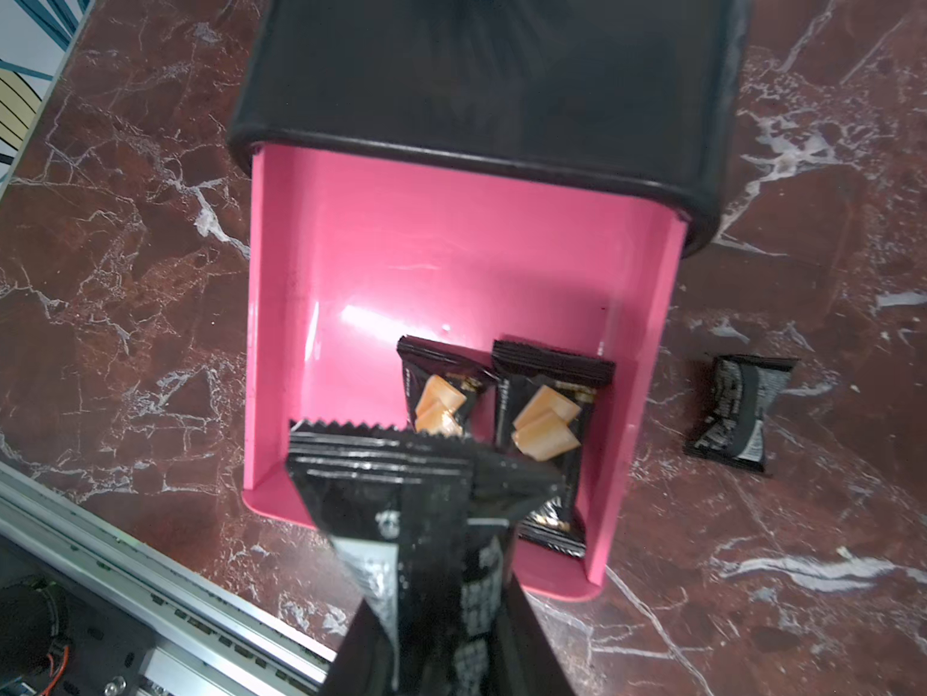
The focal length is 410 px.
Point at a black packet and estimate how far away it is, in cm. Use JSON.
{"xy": [749, 382], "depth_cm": 25.5}
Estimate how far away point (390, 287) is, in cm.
20.2
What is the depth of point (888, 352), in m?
0.274
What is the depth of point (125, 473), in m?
0.340
